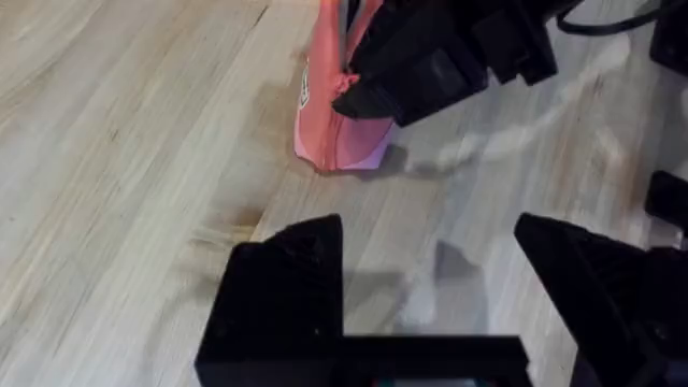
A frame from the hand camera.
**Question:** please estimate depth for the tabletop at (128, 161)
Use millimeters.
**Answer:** 334 mm.

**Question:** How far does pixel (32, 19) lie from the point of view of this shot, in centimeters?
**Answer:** Its depth is about 36.0 cm.

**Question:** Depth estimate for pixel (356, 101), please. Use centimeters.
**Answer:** I'd estimate 22.1 cm.

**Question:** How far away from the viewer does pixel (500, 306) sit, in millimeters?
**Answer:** Around 331 mm.

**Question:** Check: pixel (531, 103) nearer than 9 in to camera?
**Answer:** No

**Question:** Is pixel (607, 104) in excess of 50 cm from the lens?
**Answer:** No

